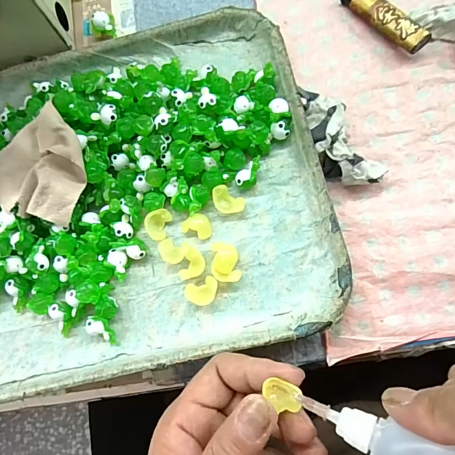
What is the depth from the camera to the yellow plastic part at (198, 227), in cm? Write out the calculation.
Edges: (181, 227), (212, 227)
True span across the line of sight ≈ 2.3 cm
Span in pixels = 212 - 181 = 31 px
Focal length ≈ 370 px
Depth = focal length · true span / span in pixels = 370 · 2.3 / 31 = 27.5 cm
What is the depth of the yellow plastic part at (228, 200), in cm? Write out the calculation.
Edges: (212, 200), (244, 200)
True span across the line of sight ≈ 2.4 cm
Span in pixels = 244 - 212 = 32 px
Depth = focal length · true span / span in pixels = 370 · 2.4 / 32 = 27.8 cm
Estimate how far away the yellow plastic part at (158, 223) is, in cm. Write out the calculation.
Edges: (159, 209), (158, 241)
True span across the line of sight ≈ 2.5 cm
Span in pixels = √((159 - 158)² + (241 - 209)²) = 32 px
Depth = focal length · true span / span in pixels = 370 · 2.5 / 32 = 28.9 cm
